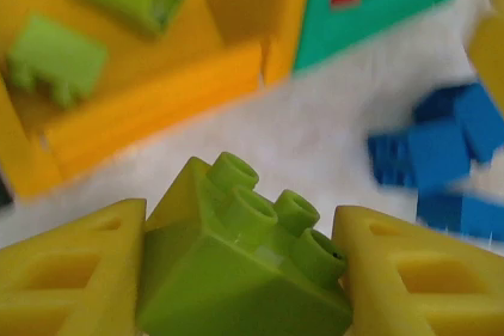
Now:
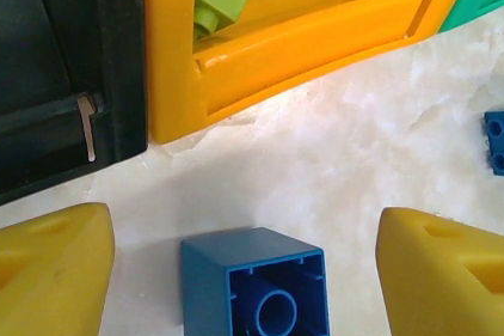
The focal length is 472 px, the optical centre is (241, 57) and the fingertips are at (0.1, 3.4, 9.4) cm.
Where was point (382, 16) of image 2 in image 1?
[227, 68]
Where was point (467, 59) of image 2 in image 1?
[348, 85]
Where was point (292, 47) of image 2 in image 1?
[138, 107]
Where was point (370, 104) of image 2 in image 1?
[250, 135]
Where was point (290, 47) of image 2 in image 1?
[137, 107]
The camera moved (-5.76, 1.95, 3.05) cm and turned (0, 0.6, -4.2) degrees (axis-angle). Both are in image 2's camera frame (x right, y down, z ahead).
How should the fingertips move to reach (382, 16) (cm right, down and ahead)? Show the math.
Same point in image 1: (227, 68)
Lens distortion: small
Corrected for the turn = (227, 68) rotated by (0, -0.6, 4.2) degrees = (221, 67)
Disparity in x = 221 - 382 = -161 px
Pixels from centre = 221 - 241 = -20 px
Depth = (focal length · move right - pixels from centre · move ahead) / disparity = (472 · (-5.76) - (-20) · 3.05) / (-161) = (-2718.72 - (-61)) / (-161) = -2657.72 / (-161) = 16.5 cm
Right of the camera = (x - centre x) · depth / focal length = (382 - 241) · 16.5 / 472 = 4.9 cm
Down from the camera = (y - centre y) · depth / focal length = (16 - 57) · 16.5 / 472 = -1.4 cm
From the fingertips = (right, down, depth) - fingertips = (4.9, -1.4, 16.5) - (0.1, 3.4, 9.4) = (4.8, -4.8, 7.1) cm
Between the fingers? no
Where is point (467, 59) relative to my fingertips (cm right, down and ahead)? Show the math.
Same point in image 1: (348, 85)
Lens distortion: small
Corrected for the turn = (348, 85) rotated by (0, -0.6, 4.2) degrees = (340, 92)
Disparity in x = 340 - 467 = -127 px
Pixels from centre = 340 - 241 = 99 px
Depth = (focal length · move right - pixels from centre · move ahead) / disparity = (472 · (-5.76) - 99 · 3.05) / (-127) = (-2718.72 - 301.95) / (-127) = -3020.67 / (-127) = 23.8 cm
Right of the camera = (x - centre x) · depth / focal length = (467 - 241) · 23.8 / 472 = 11.4 cm
Down from the camera = (y - centre y) · depth / focal length = (59 - 57) · 23.8 / 472 = 0.1 cm
From the fingertips = (right, down, depth) - fingertips = (11.4, 0.1, 23.8) - (0.1, 3.4, 9.4) = (11.3, -3.3, 14.4) cm
Between the fingers? no
